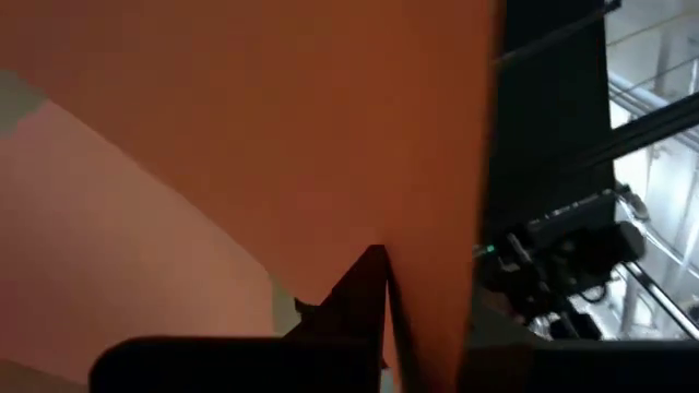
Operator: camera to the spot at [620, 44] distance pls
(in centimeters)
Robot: Roughly 265.5 cm from the viewpoint.
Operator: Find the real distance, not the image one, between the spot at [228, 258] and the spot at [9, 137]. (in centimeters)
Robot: Just about 21.7 cm.
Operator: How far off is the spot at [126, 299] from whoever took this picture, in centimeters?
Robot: 25.6 cm from the camera.
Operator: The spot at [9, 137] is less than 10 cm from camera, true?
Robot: No.
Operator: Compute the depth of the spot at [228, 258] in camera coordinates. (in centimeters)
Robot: It's about 39.8 cm away.
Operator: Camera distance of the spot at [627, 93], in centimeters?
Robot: About 289.6 cm from the camera.
